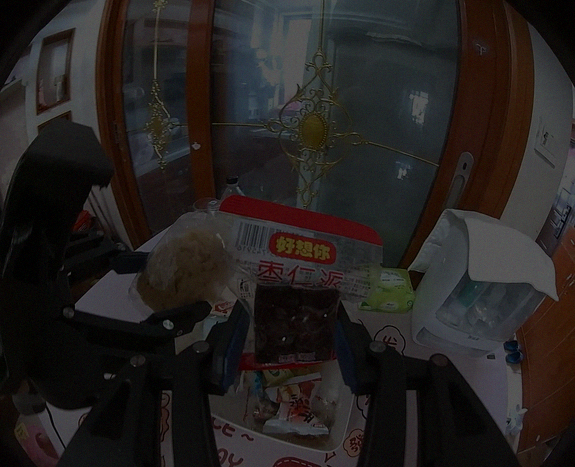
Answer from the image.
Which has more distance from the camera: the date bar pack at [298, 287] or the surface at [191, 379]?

The date bar pack at [298, 287].

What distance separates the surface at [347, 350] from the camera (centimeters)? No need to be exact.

8 centimeters.

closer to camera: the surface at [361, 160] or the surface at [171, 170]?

The surface at [361, 160].

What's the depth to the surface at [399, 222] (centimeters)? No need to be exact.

50 centimeters.

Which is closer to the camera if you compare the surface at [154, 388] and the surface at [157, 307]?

The surface at [154, 388].

